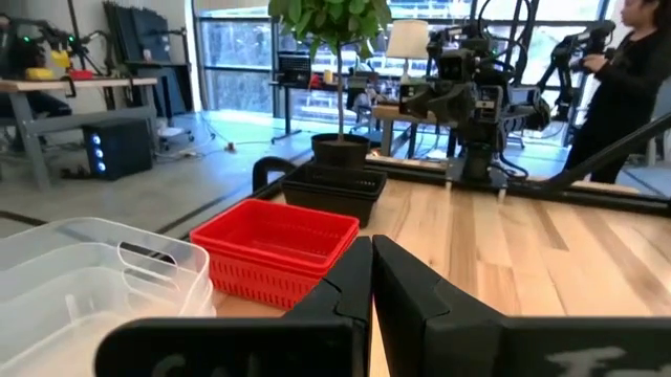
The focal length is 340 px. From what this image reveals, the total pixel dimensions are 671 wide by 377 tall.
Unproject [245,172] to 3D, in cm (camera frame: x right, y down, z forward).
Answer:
(-92.6, -19.7, 338.1)

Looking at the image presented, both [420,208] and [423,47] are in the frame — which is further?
[423,47]

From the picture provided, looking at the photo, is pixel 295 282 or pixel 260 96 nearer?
pixel 295 282

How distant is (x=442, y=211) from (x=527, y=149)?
3.86 meters

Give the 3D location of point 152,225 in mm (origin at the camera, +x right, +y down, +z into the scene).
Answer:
(-1254, 226, 2272)

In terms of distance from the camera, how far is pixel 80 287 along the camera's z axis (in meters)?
0.23

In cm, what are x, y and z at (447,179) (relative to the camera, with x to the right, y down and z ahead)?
(22.9, -2.6, 71.8)

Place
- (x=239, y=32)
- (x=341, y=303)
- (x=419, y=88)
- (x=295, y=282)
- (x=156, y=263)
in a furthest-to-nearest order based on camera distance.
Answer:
(x=239, y=32), (x=419, y=88), (x=295, y=282), (x=156, y=263), (x=341, y=303)

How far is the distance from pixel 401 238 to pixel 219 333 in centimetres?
49.1

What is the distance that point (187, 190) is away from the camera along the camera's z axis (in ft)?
9.45

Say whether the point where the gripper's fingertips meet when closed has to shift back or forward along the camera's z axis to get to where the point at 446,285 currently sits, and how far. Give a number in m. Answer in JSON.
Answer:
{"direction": "back", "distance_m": 0.039}

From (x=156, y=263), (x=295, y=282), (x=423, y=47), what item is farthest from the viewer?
(x=423, y=47)

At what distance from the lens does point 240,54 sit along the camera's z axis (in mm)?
4884

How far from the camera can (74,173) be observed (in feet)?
9.89

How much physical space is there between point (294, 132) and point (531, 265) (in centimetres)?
448.9

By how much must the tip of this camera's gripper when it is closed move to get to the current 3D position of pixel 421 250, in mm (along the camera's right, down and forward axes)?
(107, 64, 368)

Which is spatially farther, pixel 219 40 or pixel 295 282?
pixel 219 40

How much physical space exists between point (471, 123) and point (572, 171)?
218 mm

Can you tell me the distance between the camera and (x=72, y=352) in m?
0.23

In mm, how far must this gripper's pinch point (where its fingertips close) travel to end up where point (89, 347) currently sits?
241

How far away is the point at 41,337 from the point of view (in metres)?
0.22

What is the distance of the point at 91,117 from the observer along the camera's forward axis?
2955mm

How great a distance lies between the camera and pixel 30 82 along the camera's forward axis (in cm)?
228.7

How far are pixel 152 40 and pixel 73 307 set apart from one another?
470.3 centimetres

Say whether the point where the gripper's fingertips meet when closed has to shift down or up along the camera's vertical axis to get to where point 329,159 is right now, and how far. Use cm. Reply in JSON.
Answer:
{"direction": "up", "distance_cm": 8.1}

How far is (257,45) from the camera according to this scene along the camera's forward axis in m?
4.79

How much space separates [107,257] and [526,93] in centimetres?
83.2
